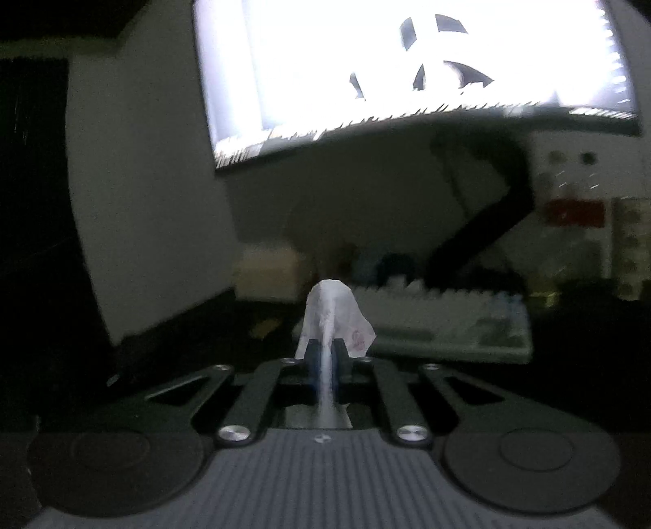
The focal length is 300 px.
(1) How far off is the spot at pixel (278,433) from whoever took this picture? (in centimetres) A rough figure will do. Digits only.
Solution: 6
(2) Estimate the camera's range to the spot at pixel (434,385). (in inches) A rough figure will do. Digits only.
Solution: 3
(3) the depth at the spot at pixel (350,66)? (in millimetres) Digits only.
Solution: 302
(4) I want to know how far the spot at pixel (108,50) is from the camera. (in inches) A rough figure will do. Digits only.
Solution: 32
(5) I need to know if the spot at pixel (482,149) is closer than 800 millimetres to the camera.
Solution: Yep
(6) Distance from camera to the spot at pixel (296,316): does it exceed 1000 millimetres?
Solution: Nope
